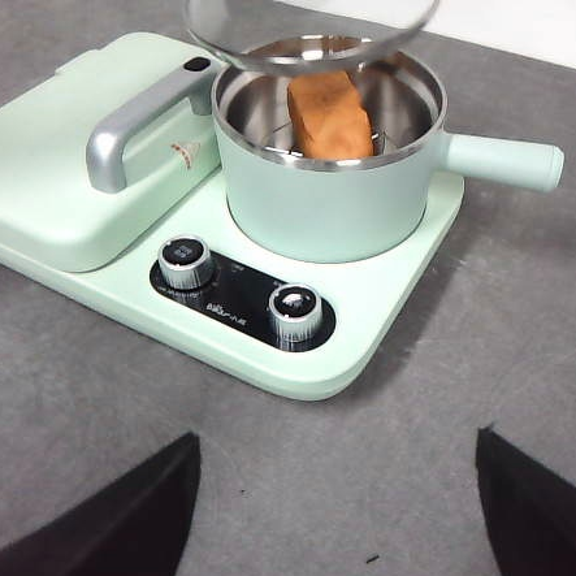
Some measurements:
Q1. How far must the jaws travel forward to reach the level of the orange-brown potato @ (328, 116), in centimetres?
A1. Looks like 30.2 cm.

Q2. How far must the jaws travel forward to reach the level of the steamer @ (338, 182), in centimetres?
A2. Looks like 25.4 cm.

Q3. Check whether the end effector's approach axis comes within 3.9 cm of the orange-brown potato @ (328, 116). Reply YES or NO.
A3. NO.

